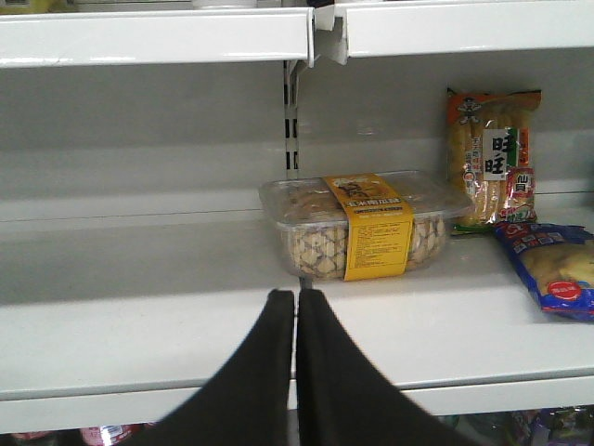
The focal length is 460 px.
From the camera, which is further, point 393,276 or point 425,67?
point 425,67

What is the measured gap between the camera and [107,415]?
40.8cm

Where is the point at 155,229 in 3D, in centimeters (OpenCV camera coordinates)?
(-21.9, 3.5, 70.3)

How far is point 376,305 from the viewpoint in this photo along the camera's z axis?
50.6 centimetres

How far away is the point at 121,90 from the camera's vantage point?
2.124 ft

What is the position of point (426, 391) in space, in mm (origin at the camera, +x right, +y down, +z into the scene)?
(110, 160, 400)

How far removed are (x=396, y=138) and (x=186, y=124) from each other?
315 mm

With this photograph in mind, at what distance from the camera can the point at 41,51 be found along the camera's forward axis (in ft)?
0.960

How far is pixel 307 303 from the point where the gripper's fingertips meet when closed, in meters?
0.016

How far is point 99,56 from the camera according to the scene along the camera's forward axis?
295mm

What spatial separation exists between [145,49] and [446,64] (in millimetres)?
491

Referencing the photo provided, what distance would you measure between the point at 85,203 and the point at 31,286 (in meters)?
0.177

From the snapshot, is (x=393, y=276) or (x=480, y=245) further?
(x=480, y=245)

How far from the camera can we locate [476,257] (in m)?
0.599

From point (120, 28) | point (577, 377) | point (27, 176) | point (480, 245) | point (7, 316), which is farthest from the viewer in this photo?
point (27, 176)

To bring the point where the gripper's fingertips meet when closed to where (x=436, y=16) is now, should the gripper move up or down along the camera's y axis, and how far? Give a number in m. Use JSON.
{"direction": "up", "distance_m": 0.146}

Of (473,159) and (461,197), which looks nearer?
(461,197)

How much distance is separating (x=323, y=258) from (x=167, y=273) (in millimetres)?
203

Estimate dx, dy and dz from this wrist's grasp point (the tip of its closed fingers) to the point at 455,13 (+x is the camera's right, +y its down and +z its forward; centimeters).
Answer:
(9.5, -14.8, 16.0)

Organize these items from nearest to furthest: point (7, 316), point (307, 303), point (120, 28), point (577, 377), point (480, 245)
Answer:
point (307, 303) → point (120, 28) → point (577, 377) → point (7, 316) → point (480, 245)

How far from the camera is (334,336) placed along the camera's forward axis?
0.091m

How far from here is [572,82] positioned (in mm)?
688

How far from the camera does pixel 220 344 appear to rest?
1.499 ft

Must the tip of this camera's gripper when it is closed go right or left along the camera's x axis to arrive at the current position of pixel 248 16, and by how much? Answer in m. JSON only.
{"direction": "left", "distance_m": 0.032}

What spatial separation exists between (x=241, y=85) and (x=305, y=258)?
0.277m

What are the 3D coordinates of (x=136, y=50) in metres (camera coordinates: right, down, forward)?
(-0.104, -0.100, 0.295)

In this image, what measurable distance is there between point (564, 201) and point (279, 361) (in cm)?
79.2
